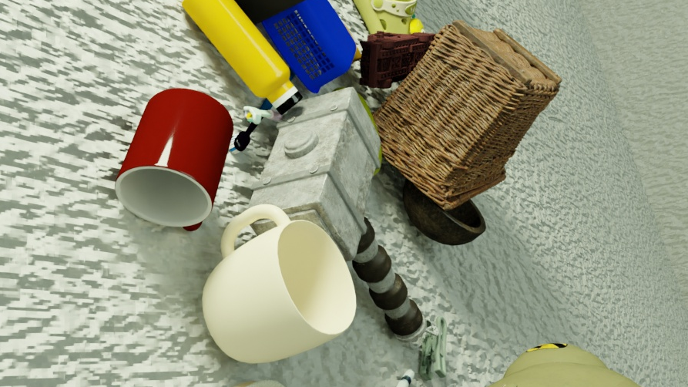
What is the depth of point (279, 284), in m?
0.52
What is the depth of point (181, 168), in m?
0.53
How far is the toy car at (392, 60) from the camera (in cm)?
94.6
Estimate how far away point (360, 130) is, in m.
0.80
